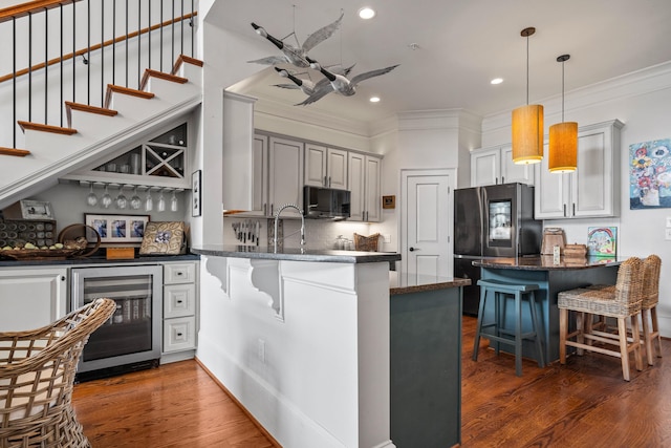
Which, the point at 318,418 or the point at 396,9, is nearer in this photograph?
the point at 318,418

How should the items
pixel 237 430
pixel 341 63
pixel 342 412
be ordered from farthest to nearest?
pixel 341 63, pixel 237 430, pixel 342 412

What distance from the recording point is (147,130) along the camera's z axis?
10.1 feet

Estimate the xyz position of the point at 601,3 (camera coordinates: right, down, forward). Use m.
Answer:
(2.13, -1.76, 2.91)

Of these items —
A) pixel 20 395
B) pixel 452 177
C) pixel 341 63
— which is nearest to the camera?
pixel 20 395

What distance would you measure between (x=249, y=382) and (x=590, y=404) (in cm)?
217

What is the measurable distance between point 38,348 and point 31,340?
0.14 ft

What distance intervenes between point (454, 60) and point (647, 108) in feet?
7.61

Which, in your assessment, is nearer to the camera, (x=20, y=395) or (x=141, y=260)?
(x=20, y=395)

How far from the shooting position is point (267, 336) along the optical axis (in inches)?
80.5

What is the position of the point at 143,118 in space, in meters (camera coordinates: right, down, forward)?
(-1.57, -0.86, 2.96)

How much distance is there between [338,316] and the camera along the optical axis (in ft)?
4.83

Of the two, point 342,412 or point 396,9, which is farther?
point 396,9

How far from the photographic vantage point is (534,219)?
15.6ft

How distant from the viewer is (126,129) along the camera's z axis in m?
2.89

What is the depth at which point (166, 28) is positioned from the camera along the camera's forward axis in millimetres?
3715

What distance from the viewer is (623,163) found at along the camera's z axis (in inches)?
166

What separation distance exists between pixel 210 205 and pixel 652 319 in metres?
4.07

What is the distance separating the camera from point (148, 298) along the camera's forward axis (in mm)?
2953

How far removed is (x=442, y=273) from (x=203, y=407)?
12.7 feet

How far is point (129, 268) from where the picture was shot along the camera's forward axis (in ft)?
9.33

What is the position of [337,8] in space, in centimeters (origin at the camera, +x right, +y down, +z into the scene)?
(1, -175, 295)

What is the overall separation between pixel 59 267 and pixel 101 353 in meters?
0.72
